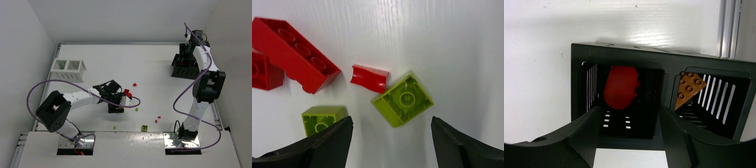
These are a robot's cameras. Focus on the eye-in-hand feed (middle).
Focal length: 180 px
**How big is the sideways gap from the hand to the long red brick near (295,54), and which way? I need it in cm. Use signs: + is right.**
-7.0

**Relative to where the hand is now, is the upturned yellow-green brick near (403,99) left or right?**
right

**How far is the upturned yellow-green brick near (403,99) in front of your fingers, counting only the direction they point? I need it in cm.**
1.5

